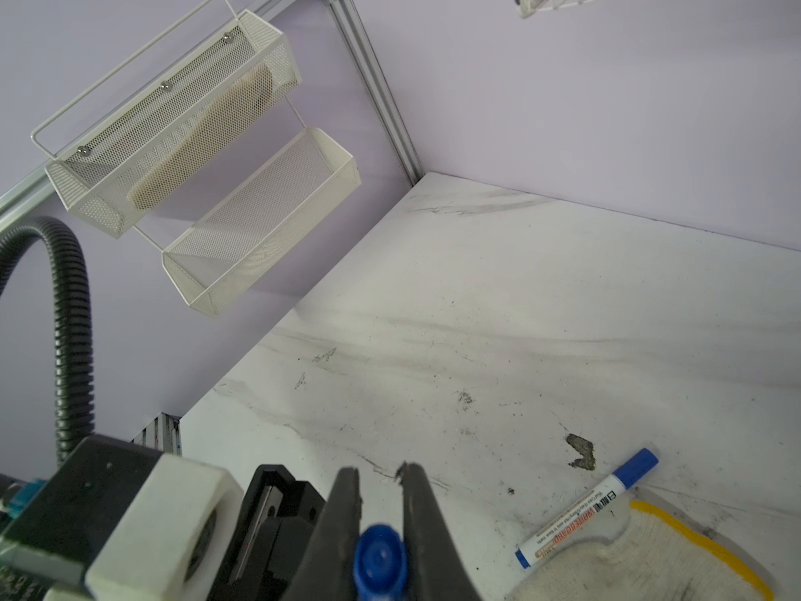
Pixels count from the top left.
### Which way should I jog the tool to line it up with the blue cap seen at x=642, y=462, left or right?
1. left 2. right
2.

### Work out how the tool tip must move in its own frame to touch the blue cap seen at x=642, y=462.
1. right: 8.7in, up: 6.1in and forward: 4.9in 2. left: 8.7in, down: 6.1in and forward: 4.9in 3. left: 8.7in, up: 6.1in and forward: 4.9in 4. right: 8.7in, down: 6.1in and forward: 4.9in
4.

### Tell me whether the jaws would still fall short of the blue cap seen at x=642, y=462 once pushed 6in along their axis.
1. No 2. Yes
1.

